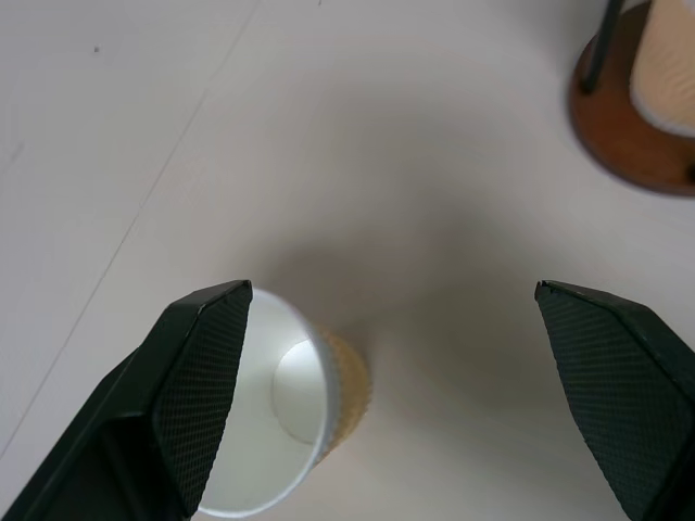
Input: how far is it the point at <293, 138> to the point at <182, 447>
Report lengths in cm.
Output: 23.3 cm.
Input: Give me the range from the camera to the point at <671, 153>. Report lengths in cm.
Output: 19.8 cm.
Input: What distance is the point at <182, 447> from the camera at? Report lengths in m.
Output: 0.065 m.
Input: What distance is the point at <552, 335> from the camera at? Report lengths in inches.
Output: 3.9 in.
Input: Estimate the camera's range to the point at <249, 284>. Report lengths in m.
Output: 0.103 m.
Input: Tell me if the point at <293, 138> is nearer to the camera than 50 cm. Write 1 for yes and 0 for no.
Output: 1
